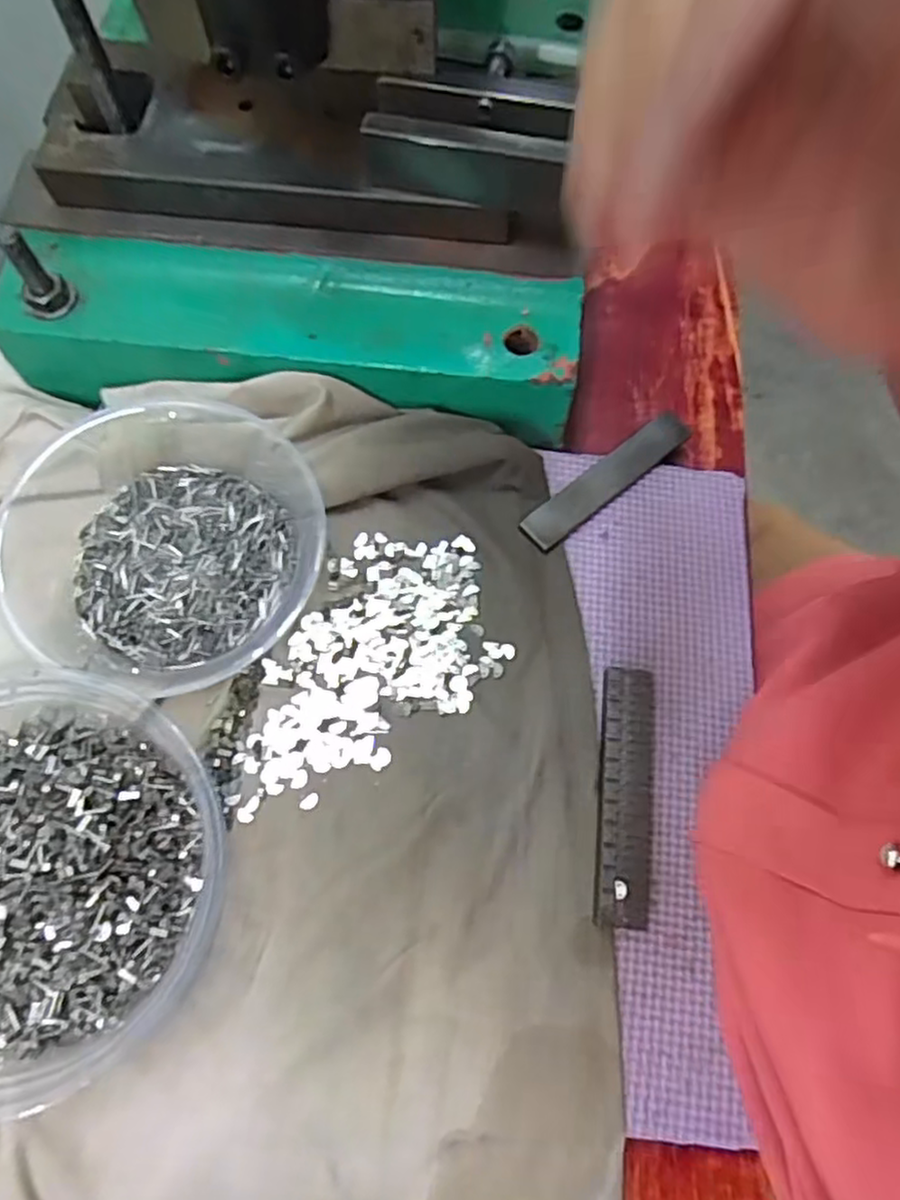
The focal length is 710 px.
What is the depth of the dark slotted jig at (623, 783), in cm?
27.6
